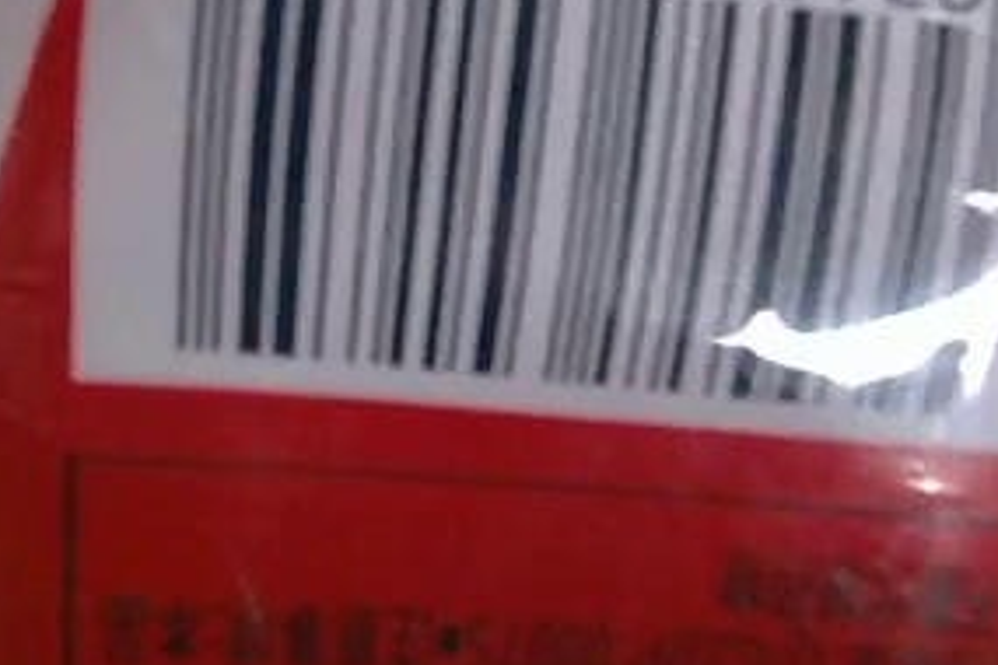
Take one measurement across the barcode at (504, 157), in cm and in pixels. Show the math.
Physical size ~ 3.2 cm
Edges: (188, 116), (987, 220)
Size in the image = sqrt((987 - 188)**2 + (220 - 116)**2) = 806 px
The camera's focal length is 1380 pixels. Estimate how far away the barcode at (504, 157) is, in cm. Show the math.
Distance from the camera = focal length * physical size / size in the image = 1380 * 3.2 / 806 = 5.5 cm
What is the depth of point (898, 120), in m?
0.054
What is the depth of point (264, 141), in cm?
5.3
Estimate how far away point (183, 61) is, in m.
0.052
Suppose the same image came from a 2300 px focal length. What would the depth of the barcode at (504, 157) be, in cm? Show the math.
Distance from the camera = focal length * physical size / size in the image = 2300 * 3.2 / 806 = 9.1 cm
